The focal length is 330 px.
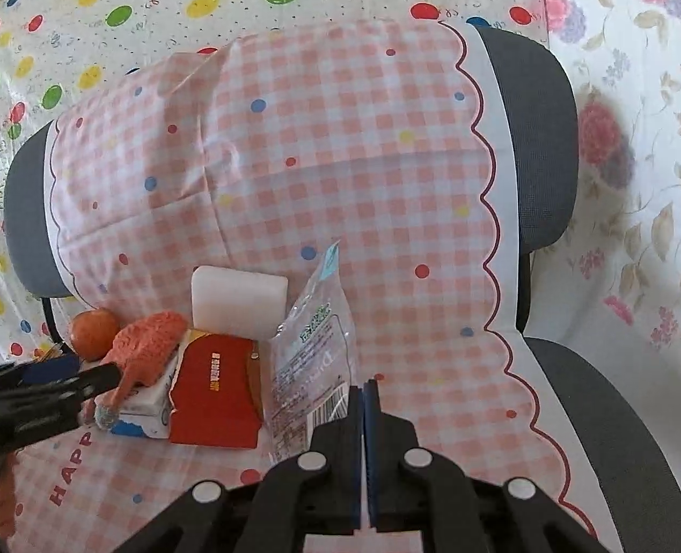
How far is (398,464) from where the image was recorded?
7.3 cm

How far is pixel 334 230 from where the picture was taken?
0.324 meters

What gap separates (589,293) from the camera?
470 millimetres

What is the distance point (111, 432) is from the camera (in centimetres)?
22.4

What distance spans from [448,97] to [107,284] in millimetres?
448

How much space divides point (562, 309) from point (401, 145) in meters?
0.494

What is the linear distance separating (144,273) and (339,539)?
0.334 m

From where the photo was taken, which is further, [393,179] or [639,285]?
[639,285]

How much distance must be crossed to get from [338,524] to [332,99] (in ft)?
1.064

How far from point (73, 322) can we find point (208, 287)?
0.238 meters

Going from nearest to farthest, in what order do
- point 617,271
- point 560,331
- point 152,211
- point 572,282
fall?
point 152,211
point 617,271
point 572,282
point 560,331

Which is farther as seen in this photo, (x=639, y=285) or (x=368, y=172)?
(x=639, y=285)

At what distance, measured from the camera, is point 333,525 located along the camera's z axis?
0.059 meters

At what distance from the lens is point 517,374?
0.268 metres

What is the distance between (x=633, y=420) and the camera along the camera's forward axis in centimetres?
18.0

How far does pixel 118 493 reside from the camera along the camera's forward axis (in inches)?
6.69

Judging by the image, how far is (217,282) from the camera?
33.1 cm

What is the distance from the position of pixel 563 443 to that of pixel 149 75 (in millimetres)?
538

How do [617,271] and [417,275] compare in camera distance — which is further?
[617,271]

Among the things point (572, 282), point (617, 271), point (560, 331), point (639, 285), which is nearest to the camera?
point (639, 285)

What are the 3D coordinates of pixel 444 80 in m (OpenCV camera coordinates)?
(0.099, -0.198, 0.277)

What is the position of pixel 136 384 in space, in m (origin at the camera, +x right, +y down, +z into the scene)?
(-0.172, 0.084, 0.228)

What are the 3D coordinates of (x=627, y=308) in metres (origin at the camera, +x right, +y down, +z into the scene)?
(0.452, 0.033, 0.377)
